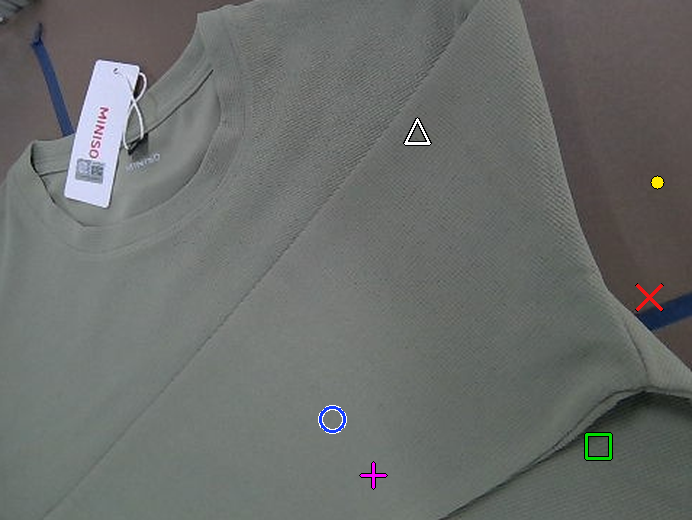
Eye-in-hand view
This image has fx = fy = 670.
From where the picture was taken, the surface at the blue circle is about 38.7cm away.
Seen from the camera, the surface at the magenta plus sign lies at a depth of 37.7cm.
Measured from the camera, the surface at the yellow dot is 33.4cm away.
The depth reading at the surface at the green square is 33.6cm.
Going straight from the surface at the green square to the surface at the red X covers 7.6cm.
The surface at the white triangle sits 37.5cm from the camera.
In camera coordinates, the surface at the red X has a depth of 33.4cm.
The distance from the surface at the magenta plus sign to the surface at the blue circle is 3.7cm.
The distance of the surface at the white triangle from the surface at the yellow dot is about 12.3cm.
